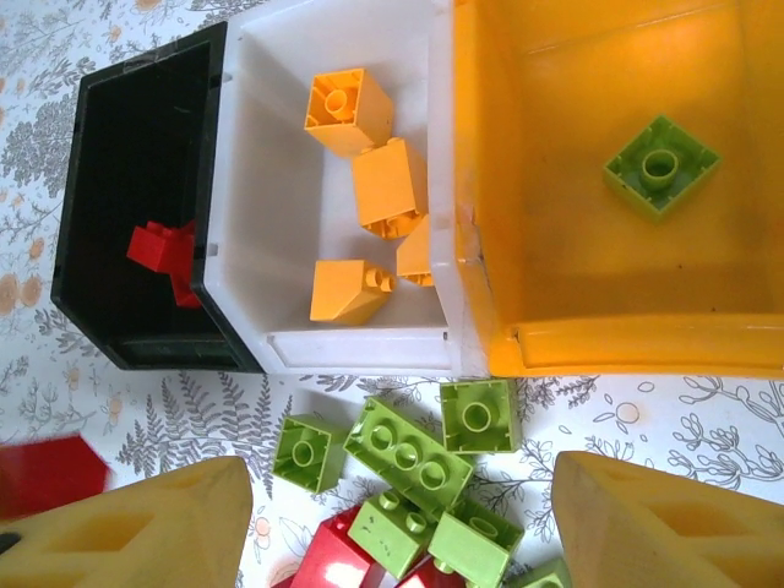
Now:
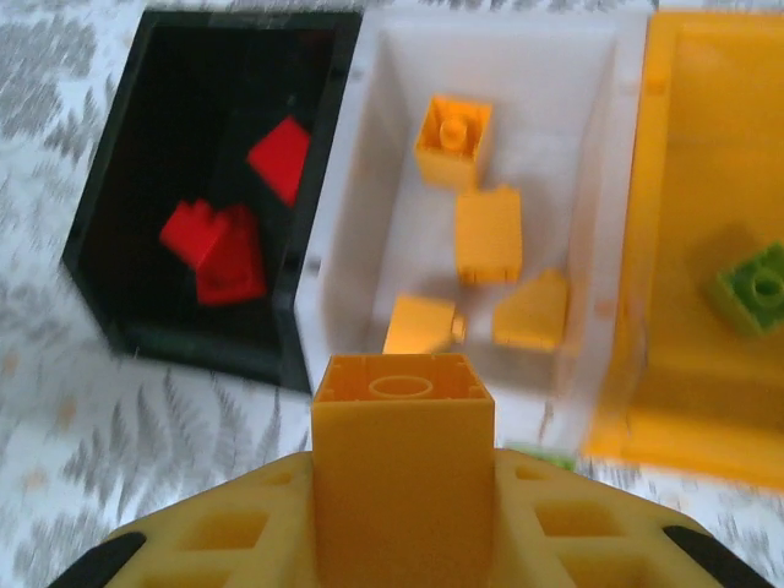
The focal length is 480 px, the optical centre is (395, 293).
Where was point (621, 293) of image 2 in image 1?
[454, 204]
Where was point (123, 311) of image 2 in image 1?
[117, 328]
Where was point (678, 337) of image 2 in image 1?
[595, 241]
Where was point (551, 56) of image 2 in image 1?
[389, 3]
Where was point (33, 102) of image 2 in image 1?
[56, 178]
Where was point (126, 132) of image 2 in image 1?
[84, 180]
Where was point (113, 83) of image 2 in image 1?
hidden
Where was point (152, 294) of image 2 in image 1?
[143, 310]
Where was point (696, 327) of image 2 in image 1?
[612, 226]
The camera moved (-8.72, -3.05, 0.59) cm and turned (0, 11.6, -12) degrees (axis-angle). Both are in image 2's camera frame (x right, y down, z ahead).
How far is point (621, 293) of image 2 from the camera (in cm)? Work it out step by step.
Same point in image 1: (454, 204)
Lens distortion: small
Without the rotation = (454, 204) rotated by (0, -11.6, 12) degrees = (374, 209)
Parallax in x = 374 - 621 = -247 px
Pixels from centre = 374 - 395 = -21 px
Depth = (focal length · move right - pixels from centre · move ahead) / parallax = (480 · (-8.72) - (-21) · 0.59) / (-247) = (-4185.6 - (-12.39)) / (-247) = -4173.21 / (-247) = 16.9 cm
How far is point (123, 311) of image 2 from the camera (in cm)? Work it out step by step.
Same point in image 1: (117, 328)
Lens distortion: small
Without the rotation = (117, 328) rotated by (0, -11.6, 12) degrees = (-33, 254)
Parallax in x = -33 - 123 = -156 px
Pixels from centre = -33 - 395 = -428 px
Depth = (focal length · move right - pixels from centre · move ahead) / parallax = (480 · (-8.72) - (-428) · 0.59) / (-156) = (-4185.6 - (-252.52)) / (-156) = -3933.08 / (-156) = 25.2 cm
